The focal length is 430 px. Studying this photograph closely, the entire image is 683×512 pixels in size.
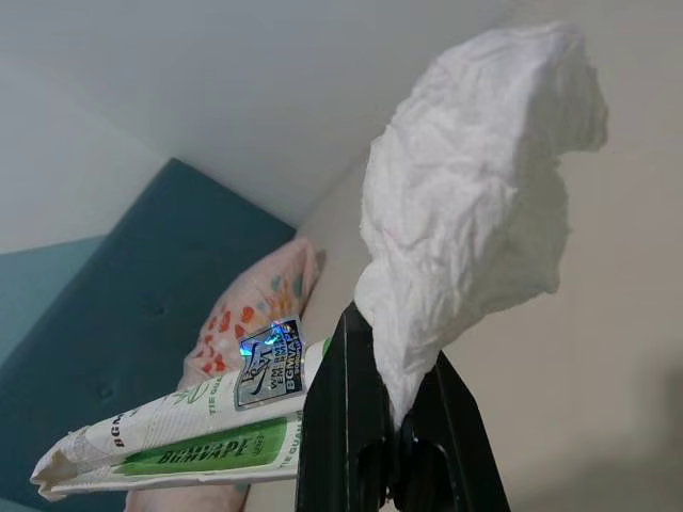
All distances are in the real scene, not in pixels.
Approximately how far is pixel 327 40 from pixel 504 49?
89.6 centimetres

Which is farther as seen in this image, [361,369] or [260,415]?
[260,415]

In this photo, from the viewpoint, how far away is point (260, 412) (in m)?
0.124

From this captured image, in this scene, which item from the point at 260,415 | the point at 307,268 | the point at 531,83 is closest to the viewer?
the point at 531,83

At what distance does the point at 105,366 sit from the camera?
3.111 feet

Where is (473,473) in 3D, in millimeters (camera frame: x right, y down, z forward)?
(20, 33, 64)

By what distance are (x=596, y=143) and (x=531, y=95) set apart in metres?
0.018

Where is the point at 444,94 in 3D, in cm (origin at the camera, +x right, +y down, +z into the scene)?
(1.9, -2.8, 7.8)

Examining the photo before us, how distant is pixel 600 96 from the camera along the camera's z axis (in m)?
0.073

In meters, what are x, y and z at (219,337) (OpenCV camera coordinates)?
(-0.246, 0.177, 0.871)

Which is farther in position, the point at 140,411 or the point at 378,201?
the point at 140,411

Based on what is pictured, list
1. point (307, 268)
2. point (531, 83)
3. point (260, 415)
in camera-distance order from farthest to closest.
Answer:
1. point (307, 268)
2. point (260, 415)
3. point (531, 83)

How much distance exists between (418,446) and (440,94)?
0.197 feet

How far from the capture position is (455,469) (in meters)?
0.064

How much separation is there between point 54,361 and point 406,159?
1063 millimetres

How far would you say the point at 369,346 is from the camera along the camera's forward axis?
7.9cm

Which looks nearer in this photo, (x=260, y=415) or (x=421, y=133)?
(x=421, y=133)

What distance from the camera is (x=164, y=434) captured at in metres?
0.136

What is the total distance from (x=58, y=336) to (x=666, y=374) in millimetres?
1058

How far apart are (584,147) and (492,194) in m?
0.023

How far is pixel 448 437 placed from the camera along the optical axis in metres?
0.067

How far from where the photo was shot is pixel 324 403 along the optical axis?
0.071 meters

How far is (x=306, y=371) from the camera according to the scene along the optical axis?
0.125 m
